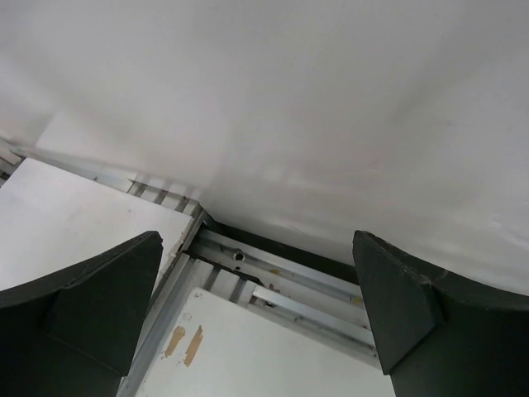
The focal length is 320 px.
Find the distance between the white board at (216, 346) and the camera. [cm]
26.8
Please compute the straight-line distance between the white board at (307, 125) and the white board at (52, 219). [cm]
34.2
